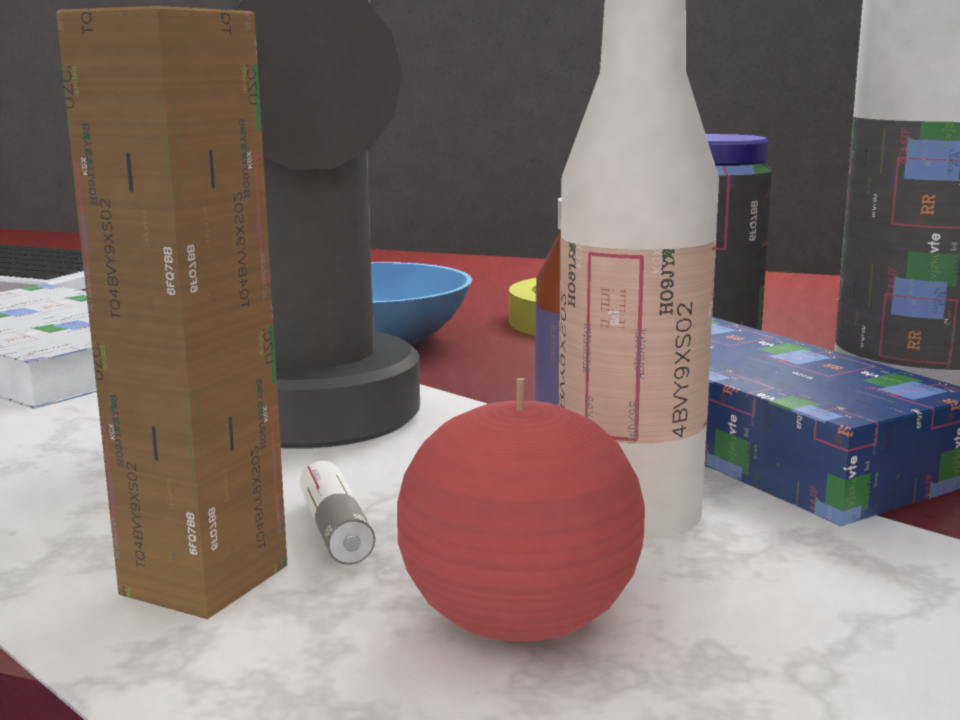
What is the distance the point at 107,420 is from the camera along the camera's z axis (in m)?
0.365

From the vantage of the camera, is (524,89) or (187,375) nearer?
(187,375)

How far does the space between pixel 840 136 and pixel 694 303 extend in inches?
22.80

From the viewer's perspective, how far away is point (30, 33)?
3.844ft

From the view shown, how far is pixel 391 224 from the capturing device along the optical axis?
108.0 cm

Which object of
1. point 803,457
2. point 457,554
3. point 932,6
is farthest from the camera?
point 932,6

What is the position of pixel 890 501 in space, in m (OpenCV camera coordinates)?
(0.170, 0.058, 0.448)

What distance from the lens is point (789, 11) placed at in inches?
35.60

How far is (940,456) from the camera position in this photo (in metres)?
0.459

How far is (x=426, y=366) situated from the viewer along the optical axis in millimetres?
674

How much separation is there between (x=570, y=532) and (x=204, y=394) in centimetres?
12.7

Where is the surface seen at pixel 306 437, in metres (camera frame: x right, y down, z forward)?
(-0.084, 0.037, 0.524)

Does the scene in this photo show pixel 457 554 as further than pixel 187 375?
No

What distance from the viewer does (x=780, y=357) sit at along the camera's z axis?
52.8cm

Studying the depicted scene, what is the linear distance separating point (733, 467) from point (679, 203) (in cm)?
14.6

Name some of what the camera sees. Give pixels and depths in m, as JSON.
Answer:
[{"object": "box", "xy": [827, 426], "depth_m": 0.434}]

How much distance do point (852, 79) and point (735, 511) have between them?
57.4cm

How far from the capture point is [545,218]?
102.3cm
